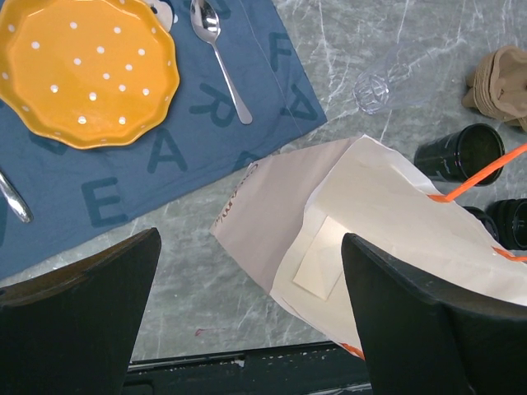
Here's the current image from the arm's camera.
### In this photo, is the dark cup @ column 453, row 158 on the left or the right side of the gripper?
right

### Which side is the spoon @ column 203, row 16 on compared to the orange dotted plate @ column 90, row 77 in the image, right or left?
right

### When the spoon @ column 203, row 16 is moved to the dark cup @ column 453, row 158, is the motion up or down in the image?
down

